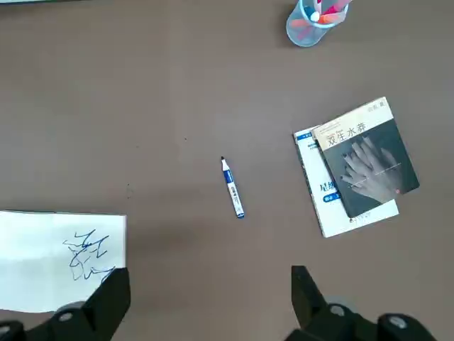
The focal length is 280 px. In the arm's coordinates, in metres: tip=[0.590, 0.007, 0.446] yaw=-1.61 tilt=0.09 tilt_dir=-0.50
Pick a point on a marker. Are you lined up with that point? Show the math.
Marker: at (233, 187)
Spot straight below the gripper: (217, 189)
Gap right in the image ~ 0.035 m
Gap up in the image ~ 0.003 m
Image right, in the arm's axes = (cos(yaw), sin(yaw)) = (cos(-1.61), sin(-1.61)) = (-0.039, -0.999)
Image up, in the arm's axes = (-sin(yaw), cos(yaw)) = (0.999, -0.039)
Move = gap right * image right + gap up * image up = 0.035 * (-0.039, -0.999) + 0.003 * (0.999, -0.039) = (0.002, -0.035) m
New position = tip + move = (0.590, 0.007) + (0.002, -0.035) = (0.592, -0.028) m
Length of the move = sqrt(0.002**2 + (-0.035)**2) = 0.035 m
Lined up (within 0.02 m)? 0.035 >= 0.02, so no
